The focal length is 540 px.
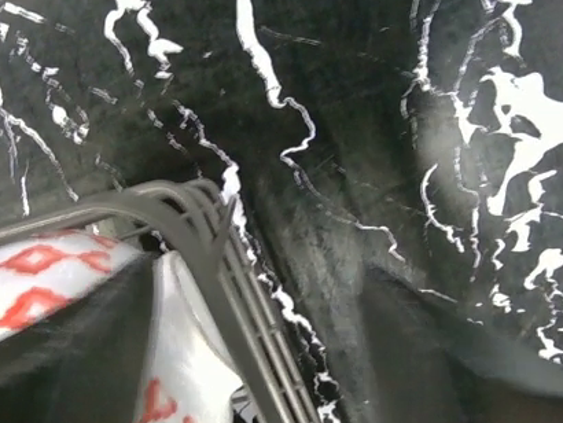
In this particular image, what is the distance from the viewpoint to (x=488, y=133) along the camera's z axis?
214 millimetres

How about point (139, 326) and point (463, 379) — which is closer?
point (463, 379)

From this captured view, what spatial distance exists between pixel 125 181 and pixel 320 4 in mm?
113

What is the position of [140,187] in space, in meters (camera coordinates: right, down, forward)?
(-0.062, -0.011, 0.234)

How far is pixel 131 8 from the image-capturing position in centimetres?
21.3

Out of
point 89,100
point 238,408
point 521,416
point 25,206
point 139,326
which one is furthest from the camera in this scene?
point 238,408

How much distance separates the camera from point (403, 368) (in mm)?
97

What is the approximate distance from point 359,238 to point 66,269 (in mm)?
132

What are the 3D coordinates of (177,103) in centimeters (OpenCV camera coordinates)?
(-4.4, -4.5, 22.4)

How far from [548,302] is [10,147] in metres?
0.248

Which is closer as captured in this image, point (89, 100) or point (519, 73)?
point (519, 73)

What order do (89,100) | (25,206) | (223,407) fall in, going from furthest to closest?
(25,206) → (89,100) → (223,407)

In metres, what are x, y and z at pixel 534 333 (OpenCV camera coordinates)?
(0.111, 0.053, 0.240)

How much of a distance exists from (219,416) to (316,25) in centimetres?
14.5

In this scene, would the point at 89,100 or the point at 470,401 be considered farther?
the point at 89,100

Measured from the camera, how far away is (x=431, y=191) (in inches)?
8.83

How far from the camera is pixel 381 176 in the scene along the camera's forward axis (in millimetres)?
224

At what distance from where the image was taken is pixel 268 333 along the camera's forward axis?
0.247 meters

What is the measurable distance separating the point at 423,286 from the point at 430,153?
0.196 feet

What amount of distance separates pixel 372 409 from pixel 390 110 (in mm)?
145

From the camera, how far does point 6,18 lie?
8.66 inches

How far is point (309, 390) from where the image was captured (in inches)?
10.43

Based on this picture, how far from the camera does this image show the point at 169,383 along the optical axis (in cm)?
13.6
